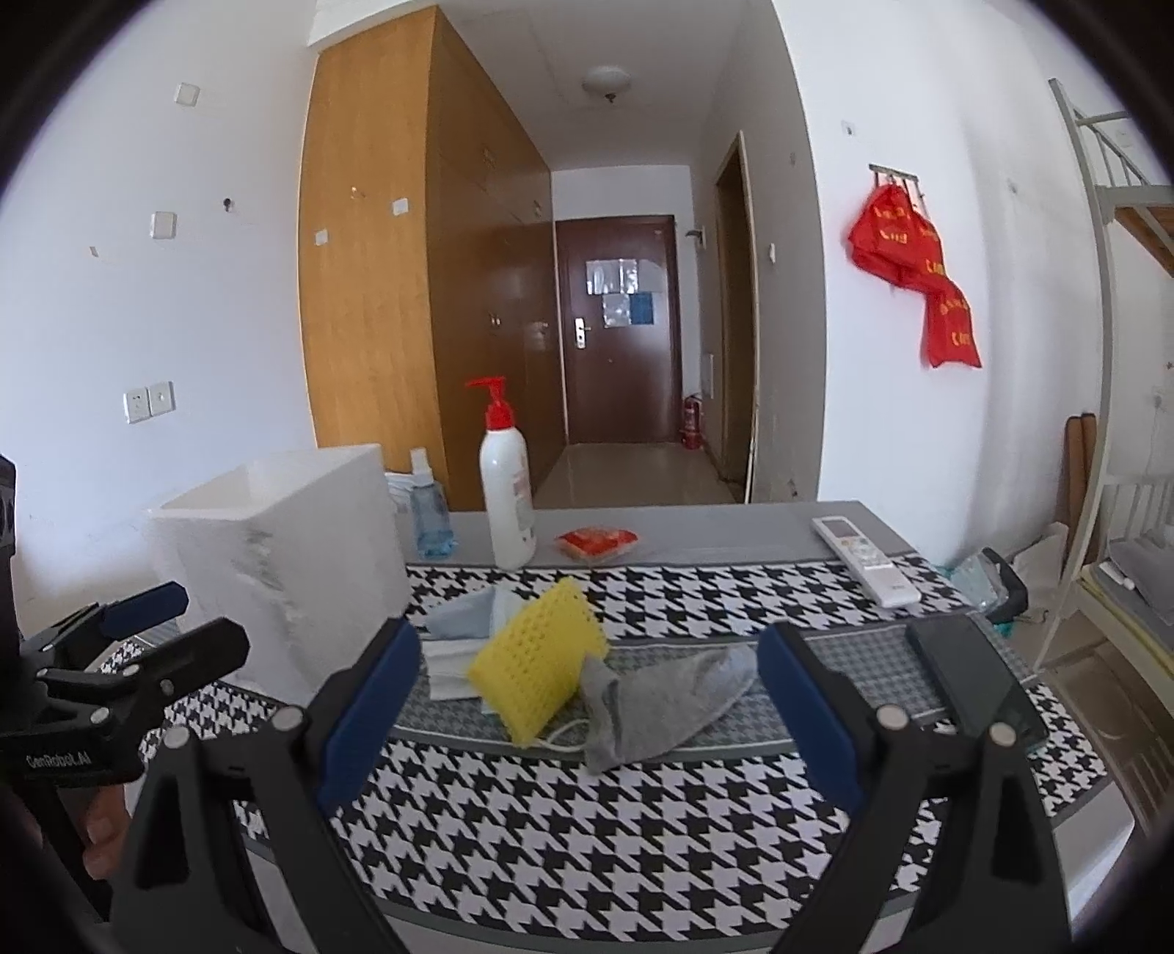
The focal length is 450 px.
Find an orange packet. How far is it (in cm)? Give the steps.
Location: (599, 543)
Edges: (557, 544), (634, 544)
Apparent size = 634 − 557 = 77 px
Real size ≈ 8.7 cm
Distance = focal length × real size / apparent size = 450 × 8.7 / 77 = 50.8 cm
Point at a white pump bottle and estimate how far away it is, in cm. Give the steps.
Location: (507, 498)
Edges: (491, 377), (518, 568)
Apparent size = √((518 − 491)² + (568 − 377)²) = 193 px
Real size ≈ 19.9 cm
Distance = focal length × real size / apparent size = 450 × 19.9 / 193 = 46.4 cm
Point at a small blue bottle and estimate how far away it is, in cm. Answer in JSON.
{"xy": [428, 514], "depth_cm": 49.3}
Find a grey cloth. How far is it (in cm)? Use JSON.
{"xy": [662, 703], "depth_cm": 27.5}
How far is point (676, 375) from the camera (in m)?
3.752
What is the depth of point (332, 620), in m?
0.285
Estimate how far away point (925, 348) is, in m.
1.100
